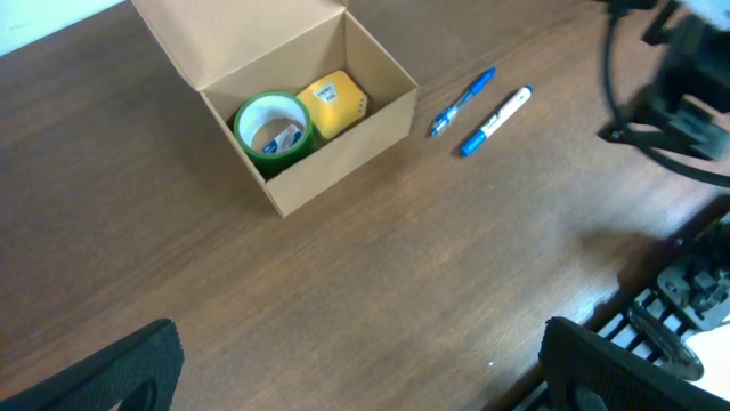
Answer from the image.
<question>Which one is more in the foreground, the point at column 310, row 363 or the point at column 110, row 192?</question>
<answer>the point at column 310, row 363</answer>
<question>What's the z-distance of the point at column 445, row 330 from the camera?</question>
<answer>40.0 cm</answer>
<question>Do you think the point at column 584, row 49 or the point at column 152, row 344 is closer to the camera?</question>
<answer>the point at column 152, row 344</answer>
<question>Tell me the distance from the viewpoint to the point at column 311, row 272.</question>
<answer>42.0 cm</answer>
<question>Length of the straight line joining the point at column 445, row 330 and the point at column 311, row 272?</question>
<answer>16.0 cm</answer>
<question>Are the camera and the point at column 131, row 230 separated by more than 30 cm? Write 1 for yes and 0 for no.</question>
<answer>1</answer>
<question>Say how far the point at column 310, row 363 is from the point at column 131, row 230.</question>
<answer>26.2 cm</answer>
